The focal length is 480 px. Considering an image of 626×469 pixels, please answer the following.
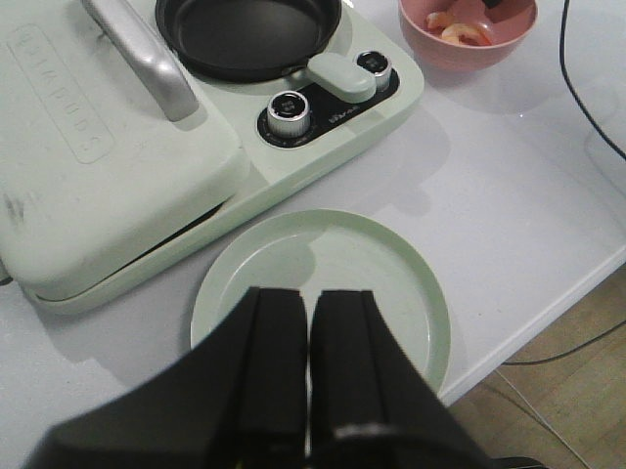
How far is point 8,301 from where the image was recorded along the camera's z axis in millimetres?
371

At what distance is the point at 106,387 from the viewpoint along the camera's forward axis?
339 millimetres

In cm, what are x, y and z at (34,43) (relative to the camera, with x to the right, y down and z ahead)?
(-20.8, -12.6, 36.1)

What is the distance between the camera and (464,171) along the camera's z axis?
17.29 inches

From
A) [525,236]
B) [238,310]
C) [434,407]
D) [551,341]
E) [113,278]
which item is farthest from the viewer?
[551,341]

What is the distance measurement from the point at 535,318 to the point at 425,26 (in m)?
0.324

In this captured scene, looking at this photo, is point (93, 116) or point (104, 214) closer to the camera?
point (104, 214)

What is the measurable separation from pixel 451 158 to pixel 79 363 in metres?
0.350

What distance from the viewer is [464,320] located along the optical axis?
14.41 inches

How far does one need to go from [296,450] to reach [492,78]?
50.1 cm

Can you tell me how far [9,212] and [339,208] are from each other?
0.792ft

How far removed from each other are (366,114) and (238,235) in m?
0.145

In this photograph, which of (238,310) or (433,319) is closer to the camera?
(238,310)

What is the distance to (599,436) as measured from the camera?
41.14 inches

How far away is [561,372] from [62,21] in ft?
3.895

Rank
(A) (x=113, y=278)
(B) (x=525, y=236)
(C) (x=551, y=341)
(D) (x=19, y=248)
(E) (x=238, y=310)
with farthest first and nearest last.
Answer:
1. (C) (x=551, y=341)
2. (B) (x=525, y=236)
3. (A) (x=113, y=278)
4. (D) (x=19, y=248)
5. (E) (x=238, y=310)

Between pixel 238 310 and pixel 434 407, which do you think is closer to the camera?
pixel 434 407

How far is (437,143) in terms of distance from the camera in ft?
1.496

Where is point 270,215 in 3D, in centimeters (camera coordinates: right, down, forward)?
(-3.7, 0.2, 40.6)

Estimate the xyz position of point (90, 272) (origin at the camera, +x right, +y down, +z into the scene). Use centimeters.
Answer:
(-13.9, 3.7, 30.0)

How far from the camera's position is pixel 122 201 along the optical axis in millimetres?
300

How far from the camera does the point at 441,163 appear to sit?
17.47 inches

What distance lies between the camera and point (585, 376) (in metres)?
1.112
